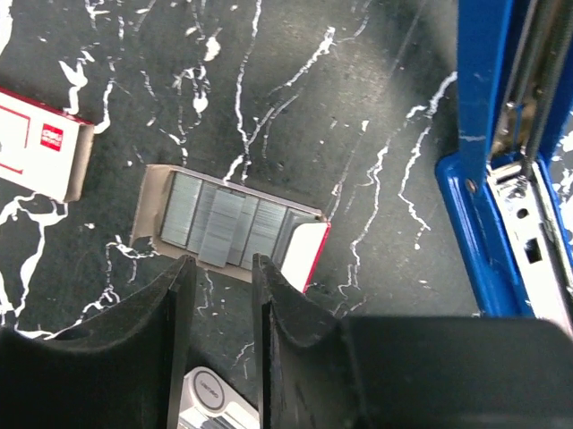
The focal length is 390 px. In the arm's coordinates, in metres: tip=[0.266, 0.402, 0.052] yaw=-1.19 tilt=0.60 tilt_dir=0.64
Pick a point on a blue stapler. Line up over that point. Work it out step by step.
Blue stapler: at (526, 39)
Going straight down, the gripper lands at: (233, 240)
Error right in the image ≈ 0.078 m
Error up in the image ≈ 0.074 m
Image right, in the arm's axes = (cos(yaw), sin(yaw)) = (cos(-1.19), sin(-1.19)) = (0.372, -0.928)
Image up, in the arm's axes = (-sin(yaw), cos(yaw)) = (0.928, 0.372)
Move = error right * image right + error up * image up = 0.078 * (0.372, -0.928) + 0.074 * (0.928, 0.372) = (0.098, -0.045) m
Target = tip + move = (0.266, 0.402) + (0.098, -0.045) = (0.364, 0.357) m
Length of the move = sqrt(0.098^2 + (-0.045)^2) = 0.108 m
Lined up to begin with (within 0.02 m)? 0.108 >= 0.02, so no
